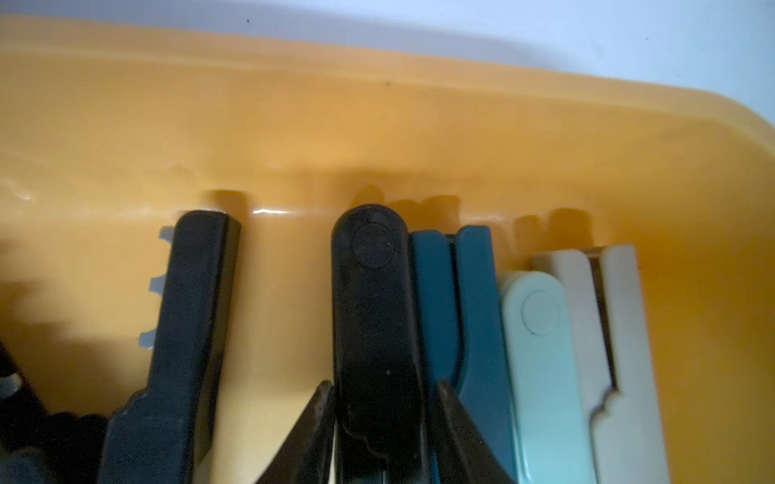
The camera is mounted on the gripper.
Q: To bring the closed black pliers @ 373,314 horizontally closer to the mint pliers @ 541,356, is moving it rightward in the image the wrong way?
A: No
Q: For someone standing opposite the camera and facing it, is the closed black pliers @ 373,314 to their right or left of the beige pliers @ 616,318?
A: Right
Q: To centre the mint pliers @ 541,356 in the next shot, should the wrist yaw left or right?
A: Right
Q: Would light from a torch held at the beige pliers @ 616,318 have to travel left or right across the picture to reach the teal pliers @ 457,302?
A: Left
